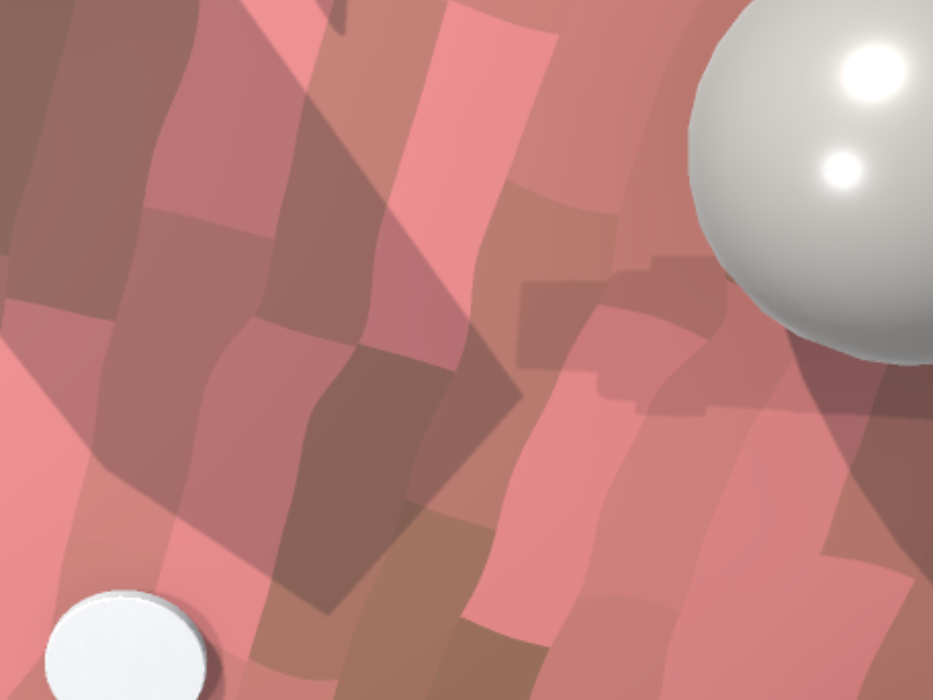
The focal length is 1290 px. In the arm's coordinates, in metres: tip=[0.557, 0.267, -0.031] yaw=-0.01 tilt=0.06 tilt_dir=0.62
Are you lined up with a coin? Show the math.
Coin: pixel (125, 662)
Where the gripper would land: (372, 317)
Offset right in the image ~ -0.032 m
Offset up in the image ~ -0.046 m
Image right, in the arm's axes = (cos(yaw), sin(yaw)) = (cos(-0.01), sin(-0.01)) = (1.000, -0.010)
Image up, in the arm's axes = (-sin(yaw), cos(yaw)) = (0.010, 1.000)
Move = offset right * image right + offset up * image up = -0.032 * (1.000, -0.010) + (-0.046) * (0.010, 1.000) = (-0.032, -0.046) m
Target = tip + move = (0.557, 0.267) + (-0.032, -0.046) = (0.525, 0.221) m
Length of the move = sqrt((-0.032)**2 + (-0.046)**2) = 0.056 m
Lined up (within 0.02 m)? 0.056 >= 0.02, so no
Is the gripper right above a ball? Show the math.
Ball: pixel (923, 148)
Where the gripper would land: (372, 317)
Offset right in the image ~ 0.046 m
Offset up in the image ~ 0.030 m
Image right, in the arm's axes = (cos(yaw), sin(yaw)) = (cos(-0.01), sin(-0.01)) = (1.000, -0.010)
Image up, in the arm's axes = (-sin(yaw), cos(yaw)) = (0.010, 1.000)
Move = offset right * image right + offset up * image up = 0.046 * (1.000, -0.010) + 0.030 * (0.010, 1.000) = (0.046, 0.030) m
Target = tip + move = (0.557, 0.267) + (0.046, 0.030) = (0.603, 0.297) m
Length of the move = sqrt(0.046**2 + 0.030**2) = 0.055 m
Lined up (within 0.02 m)? 0.055 >= 0.02, so no
